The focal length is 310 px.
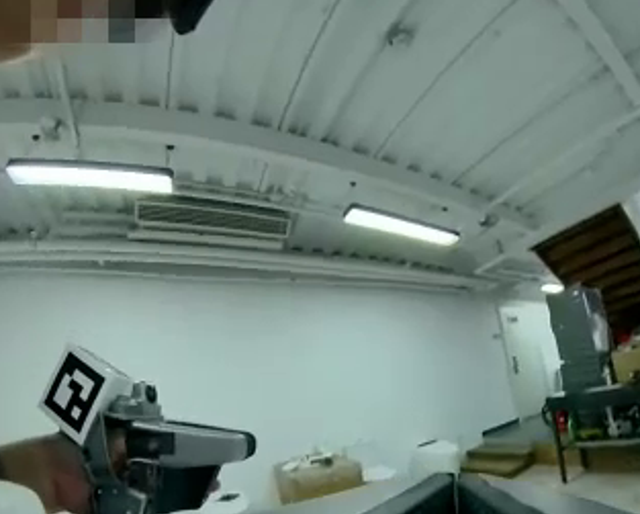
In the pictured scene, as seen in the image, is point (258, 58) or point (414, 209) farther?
point (414, 209)

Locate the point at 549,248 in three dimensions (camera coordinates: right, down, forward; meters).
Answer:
(2.883, -0.224, 3.266)

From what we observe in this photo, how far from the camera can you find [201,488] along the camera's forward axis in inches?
10.84

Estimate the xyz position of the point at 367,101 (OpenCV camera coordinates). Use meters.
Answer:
(0.250, -1.031, 2.028)

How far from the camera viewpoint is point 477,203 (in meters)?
2.774

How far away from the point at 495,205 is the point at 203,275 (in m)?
3.077

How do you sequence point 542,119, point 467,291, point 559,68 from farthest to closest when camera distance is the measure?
point 467,291, point 542,119, point 559,68

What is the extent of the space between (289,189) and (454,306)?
294.3cm

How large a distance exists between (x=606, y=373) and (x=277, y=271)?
362.3cm

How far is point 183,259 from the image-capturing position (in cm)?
308.4

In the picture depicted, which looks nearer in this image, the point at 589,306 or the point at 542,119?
the point at 542,119

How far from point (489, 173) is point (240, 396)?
3.204 metres

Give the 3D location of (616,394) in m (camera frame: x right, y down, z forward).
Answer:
(2.225, 1.030, 1.464)

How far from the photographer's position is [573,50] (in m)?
1.344

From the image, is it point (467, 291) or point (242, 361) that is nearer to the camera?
point (242, 361)

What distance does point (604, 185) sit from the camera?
91.27 inches

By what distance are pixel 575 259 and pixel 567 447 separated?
247.9 centimetres

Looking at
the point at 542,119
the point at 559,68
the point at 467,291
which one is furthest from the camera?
the point at 467,291

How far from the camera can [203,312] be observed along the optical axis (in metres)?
3.297

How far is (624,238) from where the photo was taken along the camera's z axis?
2.467m

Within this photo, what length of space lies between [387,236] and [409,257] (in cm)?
66.5

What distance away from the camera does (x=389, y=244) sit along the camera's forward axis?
3.825 meters

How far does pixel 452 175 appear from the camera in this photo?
2635mm
